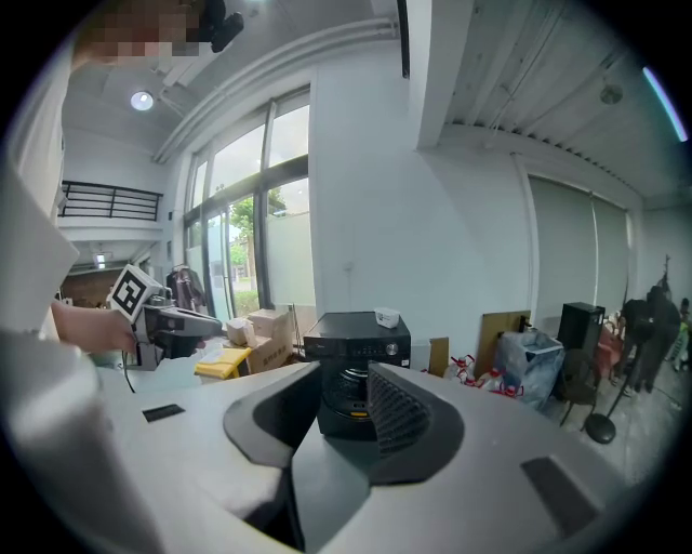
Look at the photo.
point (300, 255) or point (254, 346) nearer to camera point (254, 346)
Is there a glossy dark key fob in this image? nope
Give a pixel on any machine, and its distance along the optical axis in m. (357, 343), 0.84 meters
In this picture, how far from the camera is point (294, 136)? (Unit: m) 2.03
